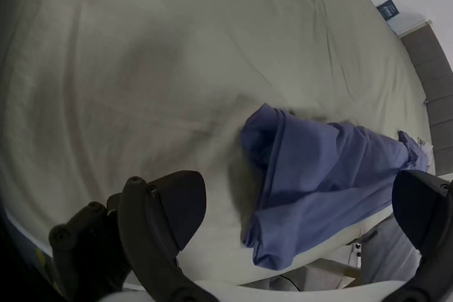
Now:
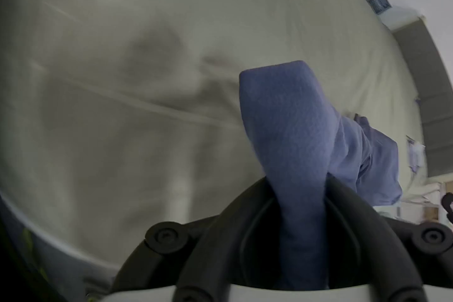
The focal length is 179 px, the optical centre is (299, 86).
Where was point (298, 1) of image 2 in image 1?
[329, 13]
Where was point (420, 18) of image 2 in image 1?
[427, 23]
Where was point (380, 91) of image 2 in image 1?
[397, 98]
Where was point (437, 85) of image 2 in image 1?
[444, 89]
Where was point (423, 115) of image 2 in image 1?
[431, 118]
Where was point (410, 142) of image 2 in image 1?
[421, 143]
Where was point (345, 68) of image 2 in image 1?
[372, 79]
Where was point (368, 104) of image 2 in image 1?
[390, 112]
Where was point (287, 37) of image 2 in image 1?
[327, 52]
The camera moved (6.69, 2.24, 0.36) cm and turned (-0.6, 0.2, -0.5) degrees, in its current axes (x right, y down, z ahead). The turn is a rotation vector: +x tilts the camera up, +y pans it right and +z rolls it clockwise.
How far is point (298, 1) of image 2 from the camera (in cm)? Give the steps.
Match in image 1: (329, 13)
Lens distortion: too large to triangulate
Depth ≈ 35.9 cm
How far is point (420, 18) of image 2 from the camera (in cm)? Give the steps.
Match in image 1: (427, 23)
Lens distortion: too large to triangulate
Depth ≈ 119.4 cm
